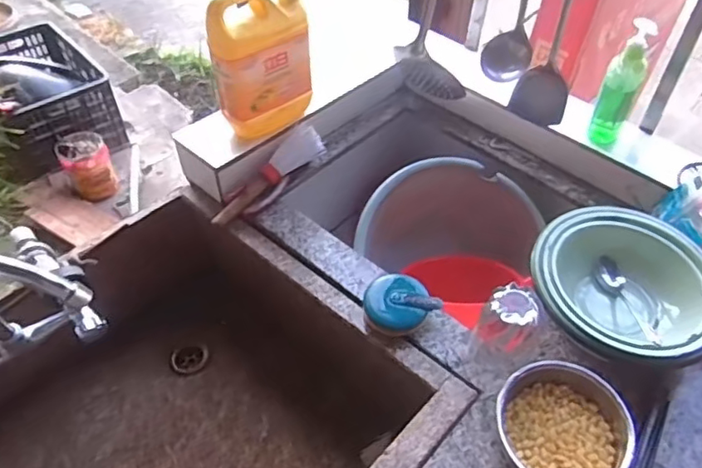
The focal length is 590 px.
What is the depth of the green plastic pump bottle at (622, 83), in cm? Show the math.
Opposite edges: (650, 19), (597, 148)
Physical size parallel to the image plane ≈ 22.3 cm
Size in the image = √((650 - 597)² + (148 - 19)²) = 139 px
Distance = focal length × physical size / size in the image = 590 × 22.3 / 139 = 94.7 cm
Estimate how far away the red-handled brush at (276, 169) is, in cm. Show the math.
Opposite edges: (214, 225), (319, 134)
Physical size parallel to the image plane ≈ 21.5 cm
Size in the image = √((319 - 214)² + (225 - 134)²) = 139 px
Distance = focal length × physical size / size in the image = 590 × 21.5 / 139 = 91.3 cm
